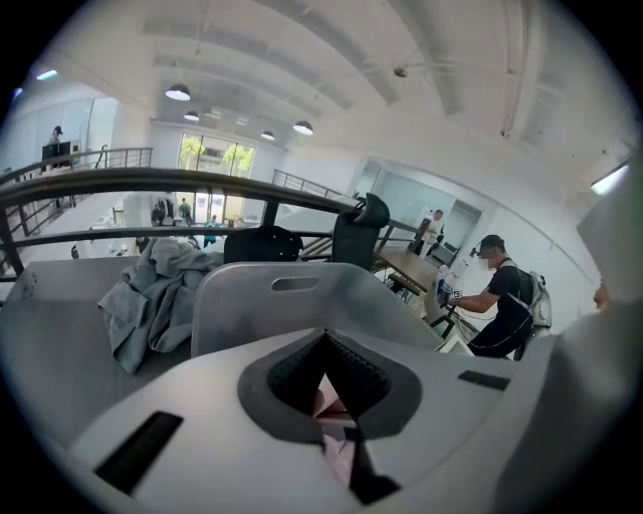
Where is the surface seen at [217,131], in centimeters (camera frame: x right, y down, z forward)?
(-411.3, -484.1, 427.8)

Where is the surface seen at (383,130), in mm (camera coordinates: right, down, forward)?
(1571, -3201, 3123)

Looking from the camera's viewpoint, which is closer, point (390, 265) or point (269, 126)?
point (390, 265)

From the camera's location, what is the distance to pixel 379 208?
790mm

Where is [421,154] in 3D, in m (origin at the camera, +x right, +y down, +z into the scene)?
(2.191, -2.212, 2.654)

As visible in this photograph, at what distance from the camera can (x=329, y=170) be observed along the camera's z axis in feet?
15.19

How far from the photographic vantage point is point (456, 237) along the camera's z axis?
399.1 cm

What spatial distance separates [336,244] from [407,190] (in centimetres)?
512.9

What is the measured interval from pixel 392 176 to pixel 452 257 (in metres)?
3.60

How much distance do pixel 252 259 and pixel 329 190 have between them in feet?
14.93

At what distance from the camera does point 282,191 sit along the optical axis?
24.48 inches

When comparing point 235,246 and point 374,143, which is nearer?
point 235,246

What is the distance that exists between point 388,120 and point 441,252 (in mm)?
4608

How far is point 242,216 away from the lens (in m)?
7.52

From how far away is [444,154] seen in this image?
2.31 metres

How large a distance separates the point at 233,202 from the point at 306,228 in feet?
22.70

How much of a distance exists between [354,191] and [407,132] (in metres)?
2.17

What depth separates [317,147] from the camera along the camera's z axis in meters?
4.74

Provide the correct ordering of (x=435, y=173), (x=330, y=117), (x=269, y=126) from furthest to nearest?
(x=269, y=126), (x=330, y=117), (x=435, y=173)

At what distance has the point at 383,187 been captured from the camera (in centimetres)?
503.9

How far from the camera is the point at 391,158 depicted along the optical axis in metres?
3.16

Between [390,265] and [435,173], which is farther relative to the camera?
[435,173]

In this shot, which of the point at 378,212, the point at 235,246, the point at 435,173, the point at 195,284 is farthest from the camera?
the point at 435,173
